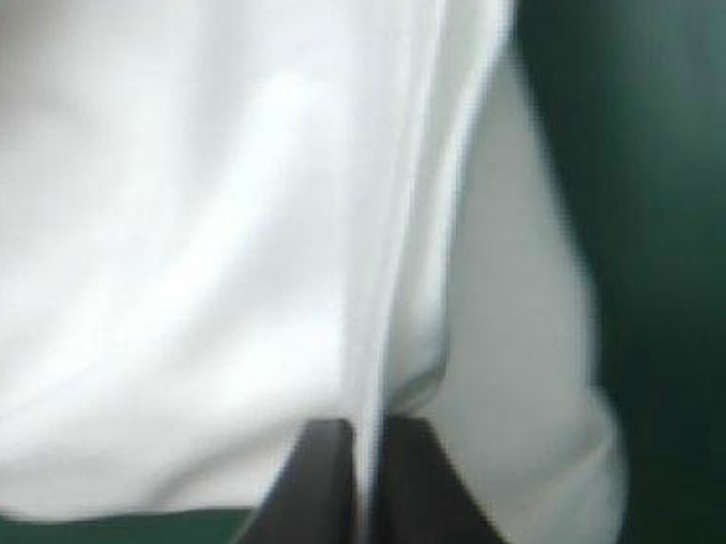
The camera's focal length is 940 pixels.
[INFO] lens-to-point at (x=340, y=493) distance: 97 mm
[INFO] the point at (x=407, y=439) z-depth: 109 mm
[INFO] the point at (x=617, y=326) range from camera: 196 mm
[INFO] the point at (x=702, y=104) depth value: 188 mm
